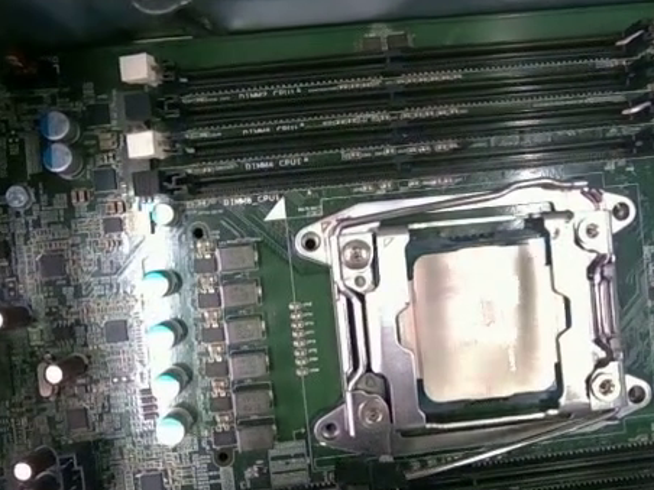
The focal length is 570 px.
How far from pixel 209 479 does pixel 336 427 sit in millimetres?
41

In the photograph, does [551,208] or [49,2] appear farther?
[551,208]

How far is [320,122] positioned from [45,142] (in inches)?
3.18

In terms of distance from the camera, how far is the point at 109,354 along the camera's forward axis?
16.8 centimetres

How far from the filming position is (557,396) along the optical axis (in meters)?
0.17

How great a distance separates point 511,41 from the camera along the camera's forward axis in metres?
0.17

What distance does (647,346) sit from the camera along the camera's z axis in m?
0.17

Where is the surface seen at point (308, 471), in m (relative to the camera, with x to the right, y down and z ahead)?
(-0.005, 0.069, 0.170)

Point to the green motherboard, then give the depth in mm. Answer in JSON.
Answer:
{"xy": [88, 272], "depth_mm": 169}

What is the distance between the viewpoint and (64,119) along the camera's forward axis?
0.16 m

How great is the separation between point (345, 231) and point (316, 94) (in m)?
0.04

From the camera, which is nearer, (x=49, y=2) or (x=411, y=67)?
(x=49, y=2)

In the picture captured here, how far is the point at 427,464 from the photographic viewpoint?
0.17 meters

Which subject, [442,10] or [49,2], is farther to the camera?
[442,10]

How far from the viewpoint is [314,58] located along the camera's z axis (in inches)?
6.63

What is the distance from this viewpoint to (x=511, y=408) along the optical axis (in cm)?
17.0

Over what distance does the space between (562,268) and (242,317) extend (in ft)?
0.31

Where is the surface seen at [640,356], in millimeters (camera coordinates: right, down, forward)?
(98, 35, 175)
